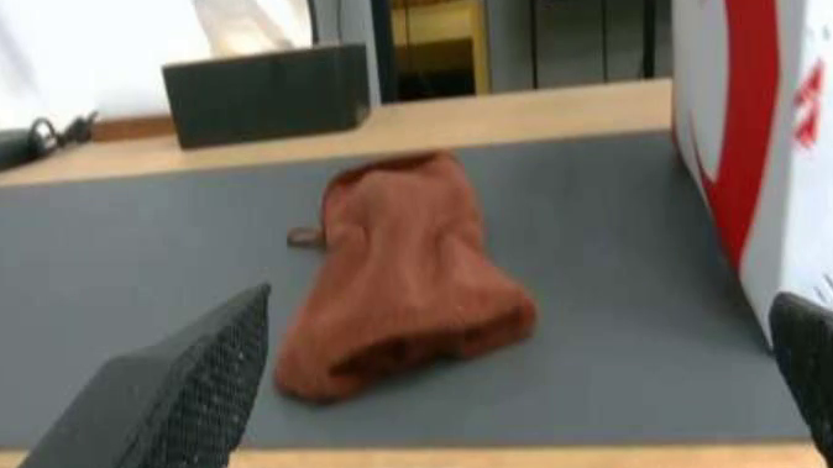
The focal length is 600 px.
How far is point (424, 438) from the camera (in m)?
0.236
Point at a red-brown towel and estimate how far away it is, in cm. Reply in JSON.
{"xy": [409, 293], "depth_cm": 26.3}
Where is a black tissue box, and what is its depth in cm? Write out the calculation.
Position in the image: (273, 95)
Endpoints: (171, 107), (367, 84)
Apparent size = √((367 − 171)² + (107 − 84)²) = 197 px
Real size ≈ 24.8 cm
Distance = focal length × real size ÷ apparent size = 600 × 24.8 ÷ 197 = 75.5 cm
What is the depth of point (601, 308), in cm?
30.7
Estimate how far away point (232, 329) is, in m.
0.103
